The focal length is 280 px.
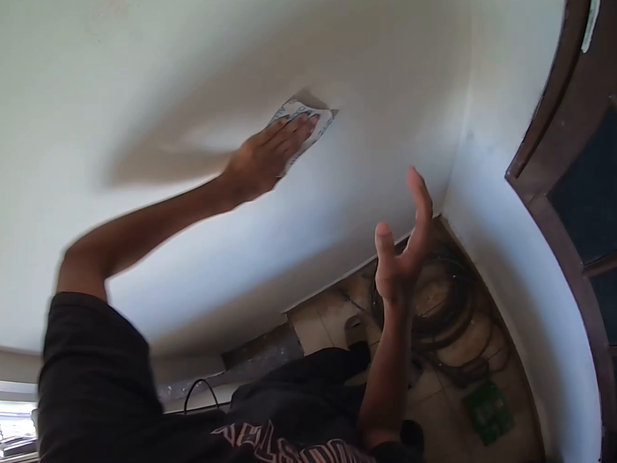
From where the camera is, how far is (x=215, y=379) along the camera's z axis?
1848mm

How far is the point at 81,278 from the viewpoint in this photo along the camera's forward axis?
0.24 meters

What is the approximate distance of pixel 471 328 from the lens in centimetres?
117.1

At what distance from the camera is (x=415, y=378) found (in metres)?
1.21

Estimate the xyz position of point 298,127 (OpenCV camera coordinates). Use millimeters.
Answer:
(-12, -160, 418)

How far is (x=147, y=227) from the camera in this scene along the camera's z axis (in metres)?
0.32

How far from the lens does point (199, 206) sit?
0.38 meters

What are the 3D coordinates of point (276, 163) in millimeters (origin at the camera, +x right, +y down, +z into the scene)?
(-49, -108, 438)

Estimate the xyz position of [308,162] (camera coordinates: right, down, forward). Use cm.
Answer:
(0.1, -12.1, 49.0)

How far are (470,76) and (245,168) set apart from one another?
0.55 m

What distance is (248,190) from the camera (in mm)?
428

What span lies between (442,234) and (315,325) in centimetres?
81.9

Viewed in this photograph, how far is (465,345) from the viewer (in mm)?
1156

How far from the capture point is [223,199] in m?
0.40
